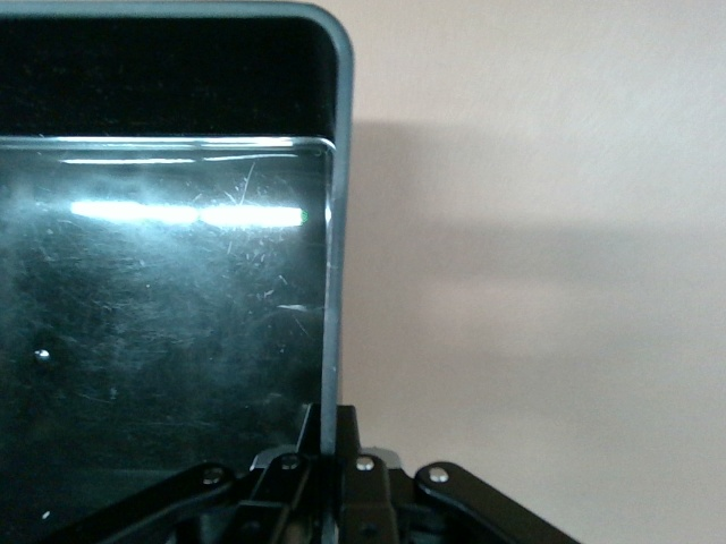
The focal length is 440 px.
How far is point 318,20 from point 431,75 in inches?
4.36

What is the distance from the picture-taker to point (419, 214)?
0.22 meters

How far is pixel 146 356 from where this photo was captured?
0.23 metres

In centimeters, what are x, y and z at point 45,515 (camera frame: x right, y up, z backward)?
(-17.2, -13.0, -23.4)

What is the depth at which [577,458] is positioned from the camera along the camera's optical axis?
10.36 inches

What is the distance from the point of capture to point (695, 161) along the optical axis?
223 millimetres

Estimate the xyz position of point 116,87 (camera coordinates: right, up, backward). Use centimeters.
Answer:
(-9.0, 6.7, -15.6)

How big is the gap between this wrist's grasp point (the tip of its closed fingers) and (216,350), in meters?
0.09

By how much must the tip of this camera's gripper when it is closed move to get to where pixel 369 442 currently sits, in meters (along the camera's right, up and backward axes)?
(0.013, -0.039, -0.092)

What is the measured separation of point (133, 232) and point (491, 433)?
22.5 centimetres

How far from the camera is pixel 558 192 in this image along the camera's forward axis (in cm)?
22.4

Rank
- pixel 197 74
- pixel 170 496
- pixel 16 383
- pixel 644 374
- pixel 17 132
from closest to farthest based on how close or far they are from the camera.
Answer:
pixel 170 496 → pixel 197 74 → pixel 17 132 → pixel 16 383 → pixel 644 374

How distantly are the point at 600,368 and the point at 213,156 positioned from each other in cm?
23.8

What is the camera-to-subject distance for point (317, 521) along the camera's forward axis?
118mm

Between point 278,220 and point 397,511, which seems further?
point 278,220

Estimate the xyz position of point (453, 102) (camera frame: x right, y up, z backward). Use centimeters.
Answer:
(4.2, 8.3, -21.2)

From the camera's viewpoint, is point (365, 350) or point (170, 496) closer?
point (170, 496)

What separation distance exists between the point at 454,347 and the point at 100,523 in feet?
0.60

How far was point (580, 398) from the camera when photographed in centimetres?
25.3

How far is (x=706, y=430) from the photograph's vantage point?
0.26 metres

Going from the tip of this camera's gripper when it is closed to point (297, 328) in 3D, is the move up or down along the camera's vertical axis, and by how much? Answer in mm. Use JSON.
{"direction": "up", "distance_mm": 32}

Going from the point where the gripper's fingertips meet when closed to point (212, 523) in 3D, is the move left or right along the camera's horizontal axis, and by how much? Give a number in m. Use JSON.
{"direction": "left", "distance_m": 0.026}

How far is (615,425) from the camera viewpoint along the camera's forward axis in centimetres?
25.9

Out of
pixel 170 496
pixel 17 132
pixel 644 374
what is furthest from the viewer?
pixel 644 374

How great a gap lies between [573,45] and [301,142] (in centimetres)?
13.8

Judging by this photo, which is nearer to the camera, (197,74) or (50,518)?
(197,74)

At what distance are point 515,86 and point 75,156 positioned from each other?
0.22 m
